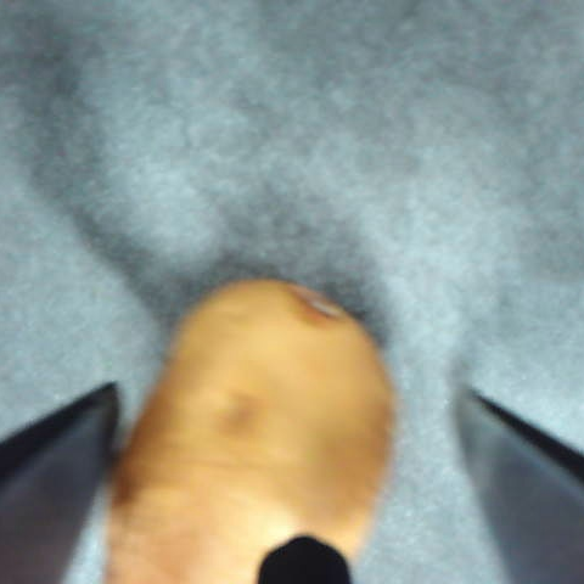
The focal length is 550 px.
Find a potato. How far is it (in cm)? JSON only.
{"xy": [256, 425], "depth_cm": 10.4}
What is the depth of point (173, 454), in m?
0.104
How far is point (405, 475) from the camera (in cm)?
15.9
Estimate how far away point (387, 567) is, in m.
0.177
